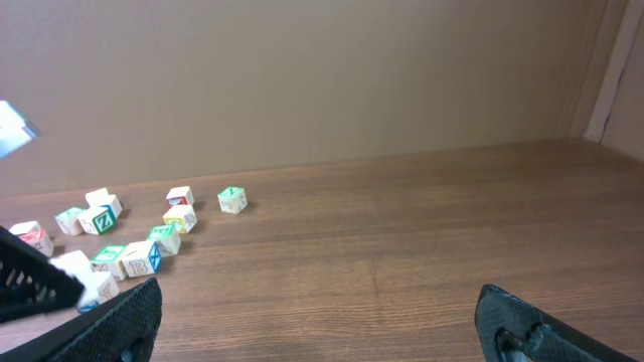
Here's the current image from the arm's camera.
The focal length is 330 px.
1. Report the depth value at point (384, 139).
24.6 inches
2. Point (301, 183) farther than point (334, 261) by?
7.3 inches
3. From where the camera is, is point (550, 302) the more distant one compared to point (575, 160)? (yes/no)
no
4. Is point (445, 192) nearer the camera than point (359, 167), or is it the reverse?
point (445, 192)
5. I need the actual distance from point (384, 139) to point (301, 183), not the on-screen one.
7.4 inches
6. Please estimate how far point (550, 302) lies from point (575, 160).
14.5 inches
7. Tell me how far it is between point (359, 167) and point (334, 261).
10.1 inches
